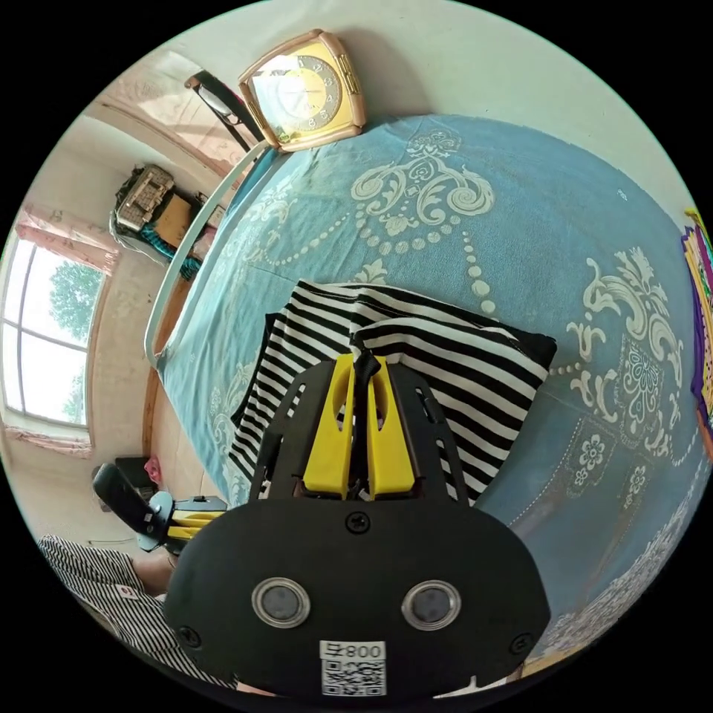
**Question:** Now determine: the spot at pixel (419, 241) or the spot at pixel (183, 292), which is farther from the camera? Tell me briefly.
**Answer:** The spot at pixel (183, 292) is more distant.

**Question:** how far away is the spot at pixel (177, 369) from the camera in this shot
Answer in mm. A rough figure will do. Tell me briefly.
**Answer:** It's roughly 541 mm from the lens.

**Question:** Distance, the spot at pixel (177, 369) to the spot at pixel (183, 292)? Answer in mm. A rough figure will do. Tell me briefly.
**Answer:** Somewhere around 2536 mm.

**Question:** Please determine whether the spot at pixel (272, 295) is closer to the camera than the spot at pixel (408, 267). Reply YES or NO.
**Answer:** NO

